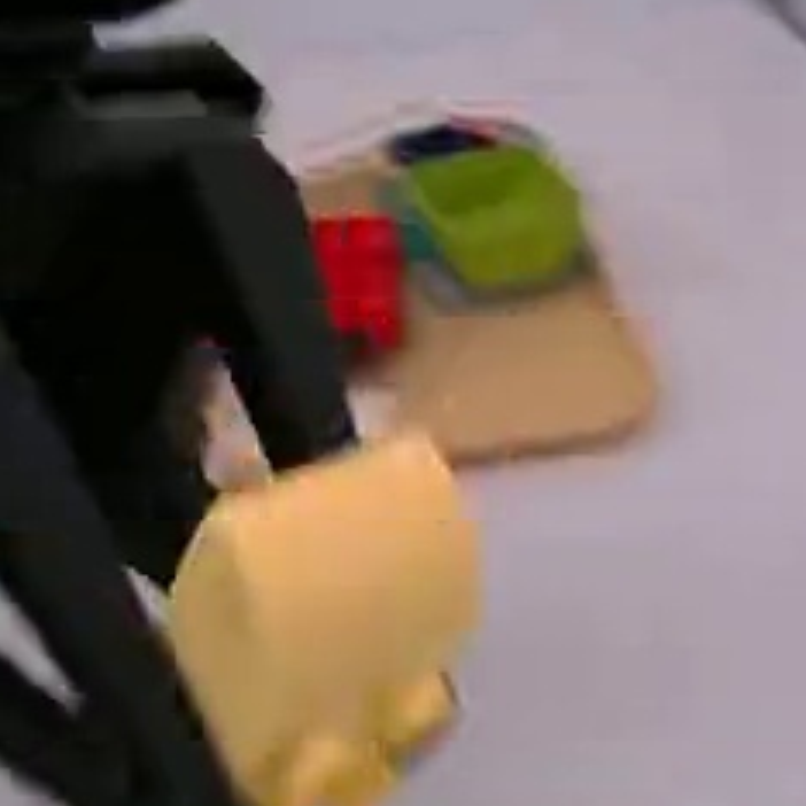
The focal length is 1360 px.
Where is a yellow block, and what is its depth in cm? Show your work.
Location: (322, 618)
Edge pixels: (197, 699), (476, 589)
Apparent size = sqrt((476 - 197)^2 + (699 - 589)^2) = 300 px
Actual size ≈ 3.3 cm
Distance = focal length * actual size / apparent size = 1360 * 3.3 / 300 = 15.0 cm
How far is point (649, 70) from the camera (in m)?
0.774
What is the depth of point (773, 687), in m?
0.418
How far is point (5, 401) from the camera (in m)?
0.150
